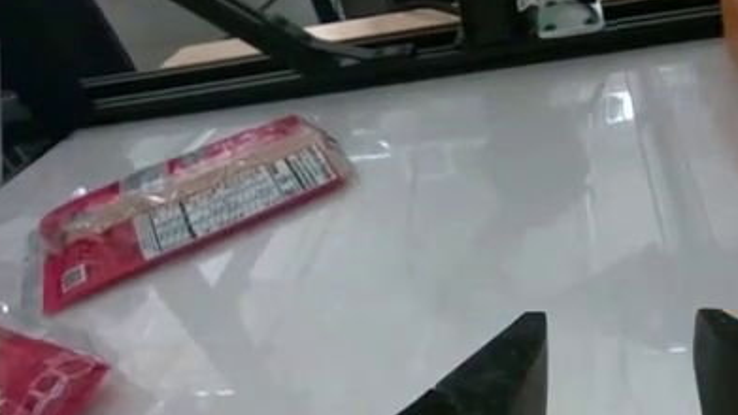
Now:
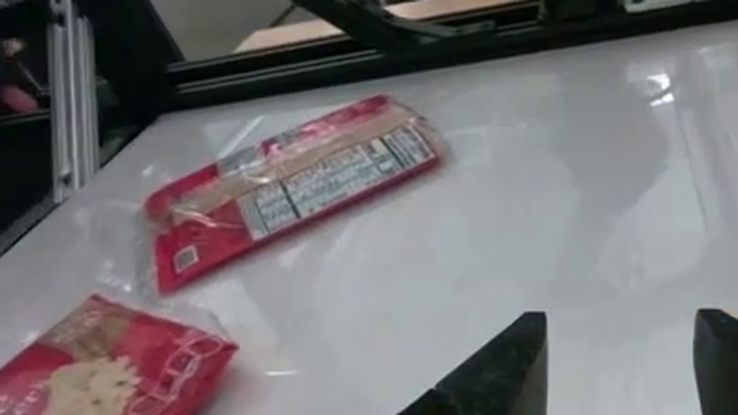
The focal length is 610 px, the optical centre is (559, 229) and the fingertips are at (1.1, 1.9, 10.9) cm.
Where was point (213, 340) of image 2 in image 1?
[84, 360]
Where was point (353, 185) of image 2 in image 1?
[252, 205]
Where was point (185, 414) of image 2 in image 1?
out of view
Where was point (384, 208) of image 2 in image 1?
[283, 228]
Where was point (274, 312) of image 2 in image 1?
[159, 331]
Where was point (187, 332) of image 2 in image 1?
[60, 353]
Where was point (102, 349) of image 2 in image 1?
out of view
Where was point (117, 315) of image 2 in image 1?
out of view
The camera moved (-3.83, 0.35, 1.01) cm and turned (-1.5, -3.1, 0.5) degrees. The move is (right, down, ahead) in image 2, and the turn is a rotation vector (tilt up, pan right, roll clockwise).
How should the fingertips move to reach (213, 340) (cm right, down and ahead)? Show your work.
Same point in image 1: (84, 360)
Lens distortion: small
Corrected for the turn = (84, 360) rotated by (1.5, 3.1, -0.5) degrees = (138, 342)
Disparity in x = 138 - 213 = -75 px
Pixels from centre = 138 - 559 = -421 px
Depth = (focal length × move right - pixels from centre × move ahead) / disparity = (610 × (-3.83) - (-421) × 1.01) / (-75) = (-2336.3 - (-425.21)) / (-75) = -1911.09 / (-75) = 25.5 cm
Right of the camera ≈ -14.6 cm
Down from the camera ≈ 4.7 cm
From the fingertips = (right, down, depth) - fingertips = (-14.6, 4.7, 25.5) - (1.1, 1.9, 10.9) = (-15.7, 2.8, 14.6) cm
Would the fingertips close on that exact spot? no
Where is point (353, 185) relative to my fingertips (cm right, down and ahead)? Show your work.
Same point in image 1: (252, 205)
Lens distortion: small
Corrected for the turn = (252, 205) rotated by (1.5, 3.1, -0.5) degrees = (292, 192)
Disparity in x = 292 - 353 = -61 px
Pixels from centre = 292 - 559 = -267 px
Depth = (focal length × move right - pixels from centre × move ahead) / disparity = (610 × (-3.83) - (-267) × 1.01) / (-61) = (-2336.3 - (-269.67)) / (-61) = -2066.63 / (-61) = 33.9 cm
Right of the camera = (x - centre x) × depth / focal length = (353 - 559) × 33.9 / 610 = -11.4 cm
Down from the camera = (y - centre y) × depth / focal length = (185 - 229) × 33.9 / 610 = -2.4 cm
From the fingertips = (right, down, depth) - fingertips = (-11.4, -2.4, 33.9) - (1.1, 1.9, 10.9) = (-12.5, -4.3, 23.0) cm
Would the fingertips close on that exact spot? no
